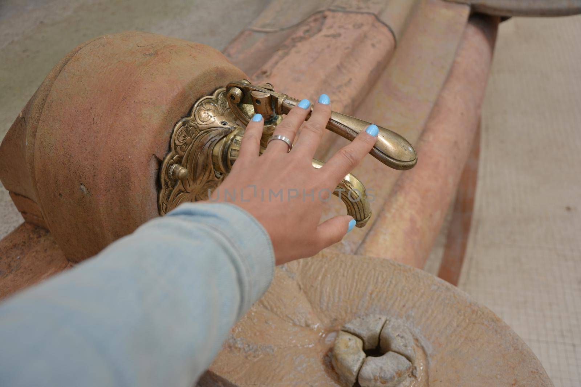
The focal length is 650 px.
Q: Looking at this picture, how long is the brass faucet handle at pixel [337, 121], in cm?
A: Approximately 16.0 centimetres.
